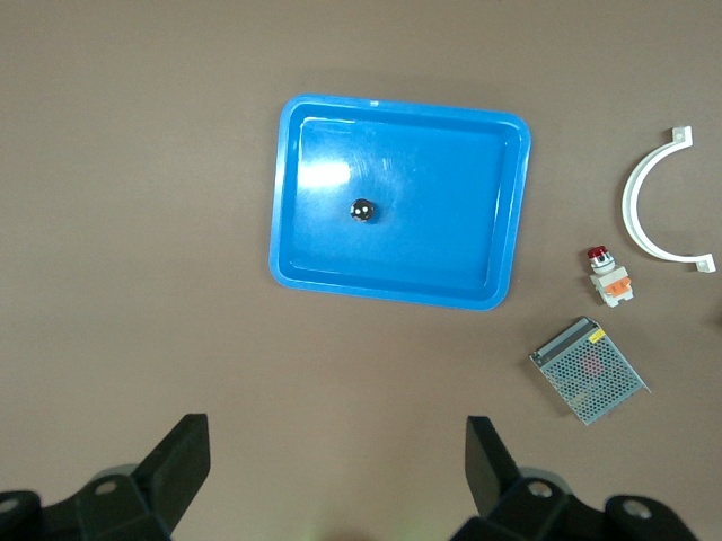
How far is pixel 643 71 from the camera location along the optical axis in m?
0.57

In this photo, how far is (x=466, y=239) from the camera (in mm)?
618

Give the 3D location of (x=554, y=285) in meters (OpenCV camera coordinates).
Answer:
(0.271, 0.015, 0.622)

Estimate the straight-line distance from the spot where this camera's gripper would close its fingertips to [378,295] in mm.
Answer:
450

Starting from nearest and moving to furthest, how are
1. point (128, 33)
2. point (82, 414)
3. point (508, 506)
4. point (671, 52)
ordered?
point (508, 506) → point (671, 52) → point (128, 33) → point (82, 414)

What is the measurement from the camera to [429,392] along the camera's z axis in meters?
0.66

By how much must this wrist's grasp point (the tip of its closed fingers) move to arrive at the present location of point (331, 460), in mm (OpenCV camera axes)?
(-42, 228, 520)

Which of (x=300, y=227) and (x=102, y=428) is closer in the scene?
(x=300, y=227)

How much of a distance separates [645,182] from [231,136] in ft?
1.89

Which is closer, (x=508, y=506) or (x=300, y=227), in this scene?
(x=508, y=506)

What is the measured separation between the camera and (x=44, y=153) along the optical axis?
63.9 centimetres

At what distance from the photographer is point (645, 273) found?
2.003 feet

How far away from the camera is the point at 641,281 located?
61.3cm

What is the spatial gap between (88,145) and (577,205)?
70.5cm

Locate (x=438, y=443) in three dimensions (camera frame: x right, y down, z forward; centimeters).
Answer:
(11.3, 25.8, 66.9)

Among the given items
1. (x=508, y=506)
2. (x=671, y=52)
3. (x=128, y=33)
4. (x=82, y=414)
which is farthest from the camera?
(x=82, y=414)

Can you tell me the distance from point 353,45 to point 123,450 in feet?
2.35

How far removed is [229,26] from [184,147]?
0.18 m

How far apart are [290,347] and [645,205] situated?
1.782 feet

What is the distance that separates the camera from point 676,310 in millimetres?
616

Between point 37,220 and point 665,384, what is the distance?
964 mm

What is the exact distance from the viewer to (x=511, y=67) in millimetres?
581

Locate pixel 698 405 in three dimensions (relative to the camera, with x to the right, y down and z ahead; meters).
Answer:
(0.489, 0.190, 0.634)

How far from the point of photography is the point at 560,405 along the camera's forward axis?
0.65m

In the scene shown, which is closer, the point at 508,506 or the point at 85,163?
the point at 508,506

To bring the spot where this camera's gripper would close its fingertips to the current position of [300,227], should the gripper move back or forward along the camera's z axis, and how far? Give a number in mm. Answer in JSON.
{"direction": "forward", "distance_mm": 467}

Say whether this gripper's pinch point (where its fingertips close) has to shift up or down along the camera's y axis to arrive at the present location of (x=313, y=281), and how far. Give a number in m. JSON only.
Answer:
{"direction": "up", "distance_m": 0.054}
